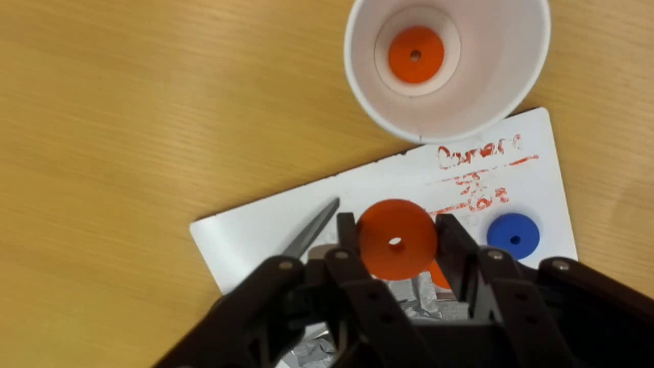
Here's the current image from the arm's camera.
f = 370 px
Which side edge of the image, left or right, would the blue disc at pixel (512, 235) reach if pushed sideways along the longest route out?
left
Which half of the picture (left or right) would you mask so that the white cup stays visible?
left
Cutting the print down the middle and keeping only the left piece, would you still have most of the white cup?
no
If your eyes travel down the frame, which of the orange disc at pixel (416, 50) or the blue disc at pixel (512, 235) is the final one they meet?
the blue disc
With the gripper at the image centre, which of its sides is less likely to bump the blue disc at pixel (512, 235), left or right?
left
